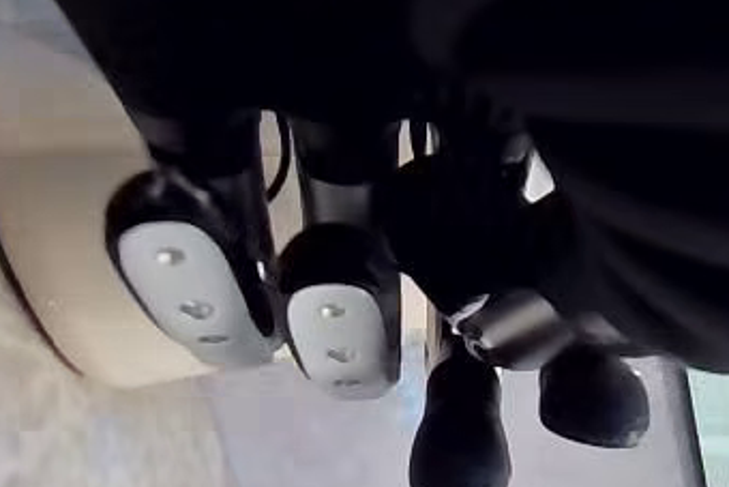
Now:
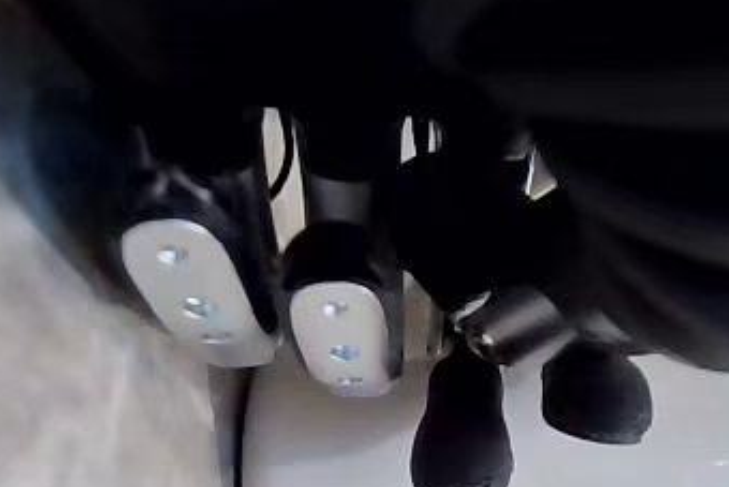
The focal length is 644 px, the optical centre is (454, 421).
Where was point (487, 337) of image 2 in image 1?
on the gripper
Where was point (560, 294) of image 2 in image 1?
on the gripper
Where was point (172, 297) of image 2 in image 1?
moved
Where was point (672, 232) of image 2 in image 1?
on the gripper
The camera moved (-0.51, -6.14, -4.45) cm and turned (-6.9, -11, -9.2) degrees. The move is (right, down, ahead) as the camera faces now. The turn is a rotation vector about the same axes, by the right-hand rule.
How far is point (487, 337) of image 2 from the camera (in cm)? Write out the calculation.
Same point in image 1: it moves with the camera, so can't triangulate
Estimated depth ≈ 9.2 cm
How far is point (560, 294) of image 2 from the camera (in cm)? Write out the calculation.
Same point in image 1: it moves with the camera, so can't triangulate
Estimated depth ≈ 8.0 cm
